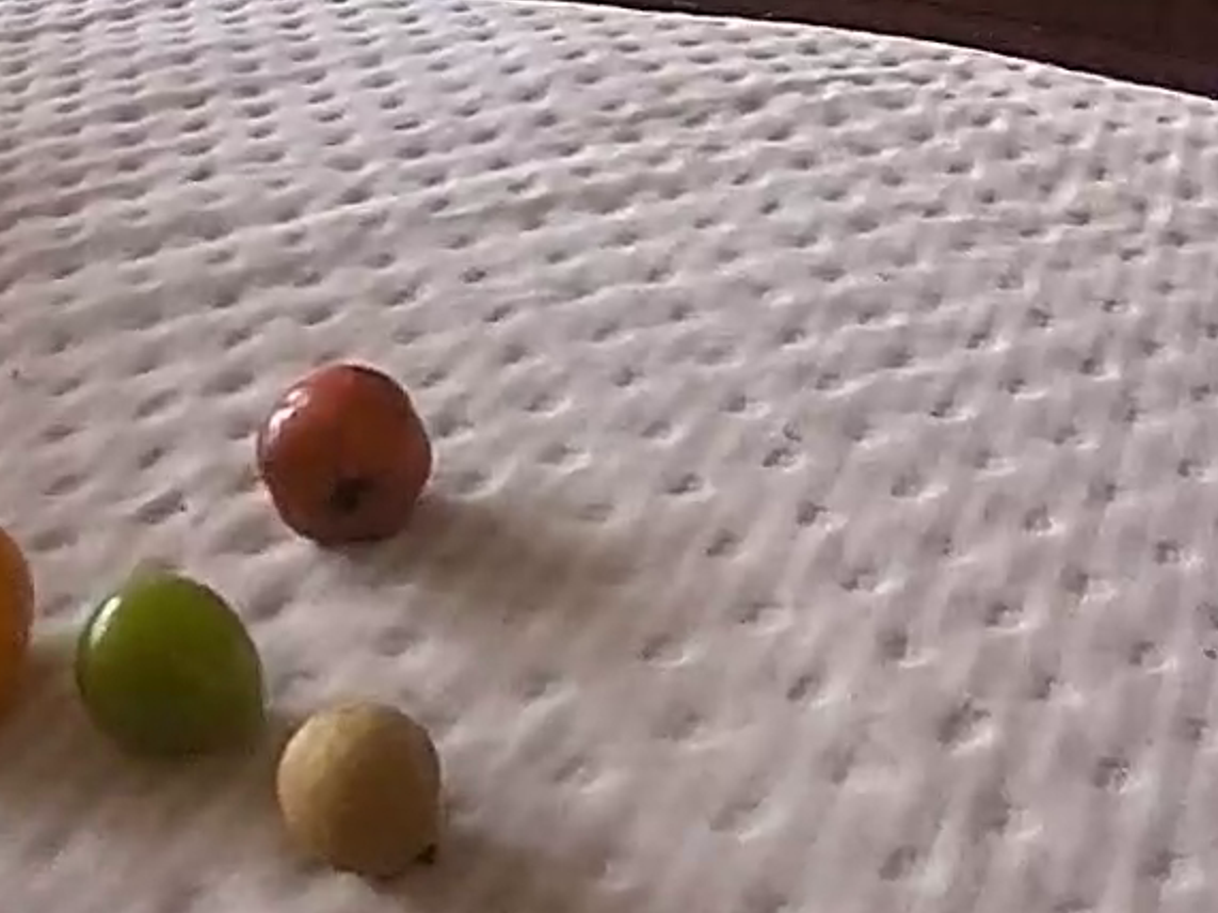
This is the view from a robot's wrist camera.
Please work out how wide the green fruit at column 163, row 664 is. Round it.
1 in.
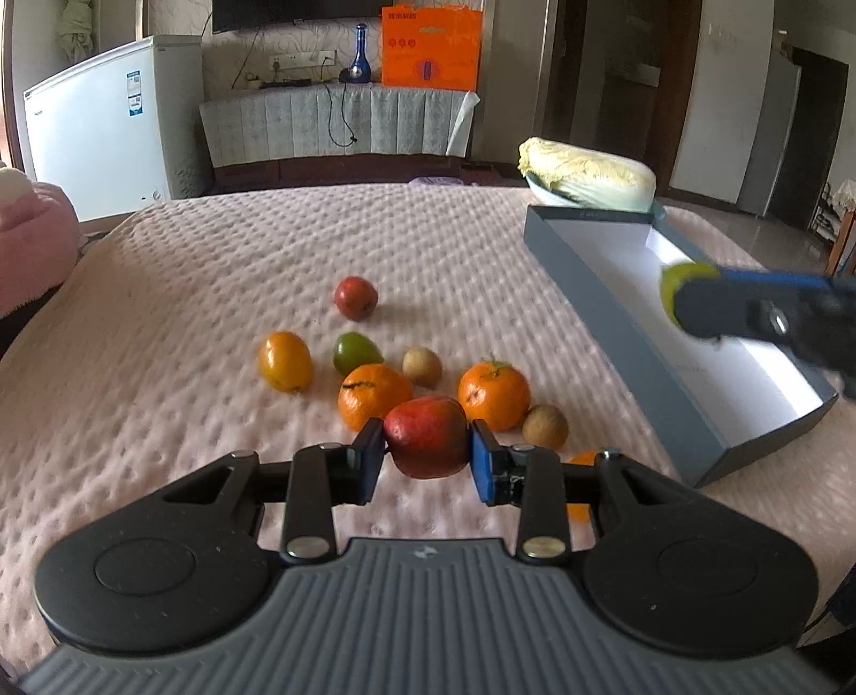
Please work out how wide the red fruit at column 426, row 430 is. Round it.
1 in.
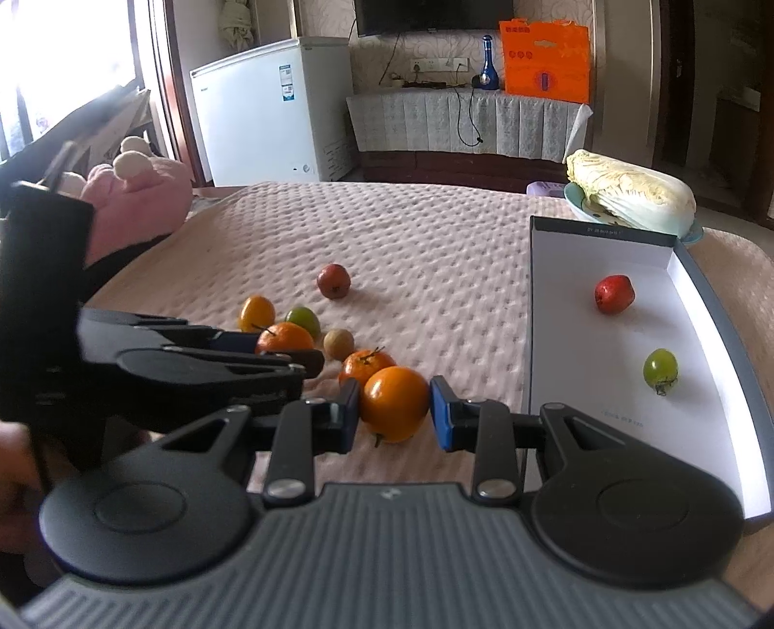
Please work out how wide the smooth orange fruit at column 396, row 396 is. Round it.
1 in.
